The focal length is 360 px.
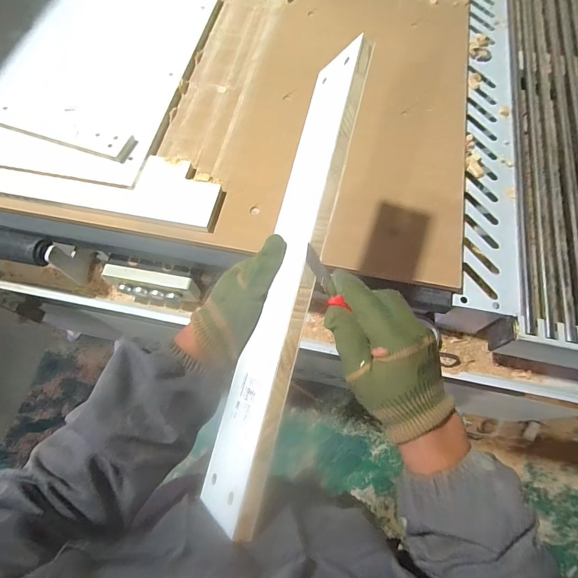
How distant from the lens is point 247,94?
760 millimetres

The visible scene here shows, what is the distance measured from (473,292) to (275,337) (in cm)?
42.5

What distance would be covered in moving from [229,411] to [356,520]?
0.490 ft

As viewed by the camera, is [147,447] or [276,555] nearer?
[276,555]

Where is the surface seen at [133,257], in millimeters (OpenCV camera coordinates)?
(-300, -61, 695)

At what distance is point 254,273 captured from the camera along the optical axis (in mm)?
359

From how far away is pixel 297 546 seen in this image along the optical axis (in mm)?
271

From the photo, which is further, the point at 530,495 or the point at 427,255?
the point at 530,495

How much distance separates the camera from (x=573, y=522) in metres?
1.28

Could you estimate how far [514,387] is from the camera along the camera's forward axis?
0.67 metres

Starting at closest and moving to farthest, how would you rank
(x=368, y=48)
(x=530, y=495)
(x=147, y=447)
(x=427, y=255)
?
(x=147, y=447) → (x=368, y=48) → (x=427, y=255) → (x=530, y=495)

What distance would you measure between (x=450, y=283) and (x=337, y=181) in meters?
0.33

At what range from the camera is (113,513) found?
0.31 m

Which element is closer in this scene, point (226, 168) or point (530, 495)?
point (226, 168)

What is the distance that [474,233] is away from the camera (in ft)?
2.13

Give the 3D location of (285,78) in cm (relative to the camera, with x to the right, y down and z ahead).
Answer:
(-0.8, -45.2, 77.5)

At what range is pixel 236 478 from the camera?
307 millimetres

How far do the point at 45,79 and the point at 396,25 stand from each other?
777mm

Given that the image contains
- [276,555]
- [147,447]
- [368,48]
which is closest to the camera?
[276,555]

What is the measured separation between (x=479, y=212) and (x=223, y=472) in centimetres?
61.9

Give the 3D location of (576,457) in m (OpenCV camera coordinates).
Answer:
(1.239, 0.727, 1.560)

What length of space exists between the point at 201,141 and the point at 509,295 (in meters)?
0.63

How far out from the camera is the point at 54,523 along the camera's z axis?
285 mm
